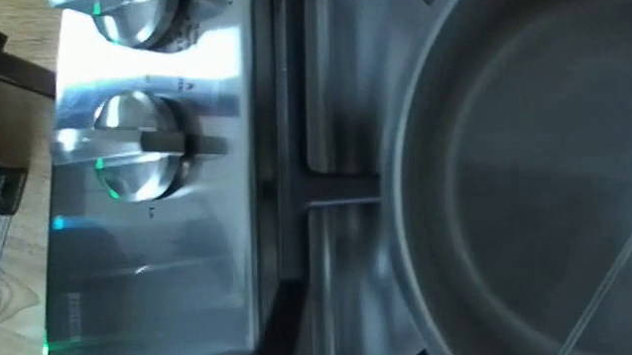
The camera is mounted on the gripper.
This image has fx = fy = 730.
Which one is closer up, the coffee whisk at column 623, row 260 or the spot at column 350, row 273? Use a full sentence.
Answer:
In the comparison between the coffee whisk at column 623, row 260 and the spot at column 350, row 273, the closer to the camera is the coffee whisk at column 623, row 260.
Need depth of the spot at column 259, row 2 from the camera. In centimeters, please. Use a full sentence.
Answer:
The camera sees the spot at column 259, row 2 at a depth of 33.2 centimeters.
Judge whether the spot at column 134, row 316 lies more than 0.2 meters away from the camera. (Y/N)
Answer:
Y
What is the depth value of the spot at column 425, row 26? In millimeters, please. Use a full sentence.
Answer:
In this image, the depth of the spot at column 425, row 26 is roughly 194 millimeters.
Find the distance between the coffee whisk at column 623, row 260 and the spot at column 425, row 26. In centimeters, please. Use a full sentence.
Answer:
A straight line from the coffee whisk at column 623, row 260 to the spot at column 425, row 26 would be 14.7 centimeters long.
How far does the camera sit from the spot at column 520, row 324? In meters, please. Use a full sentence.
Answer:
The distance from the camera to the spot at column 520, row 324 is 0.284 meters.
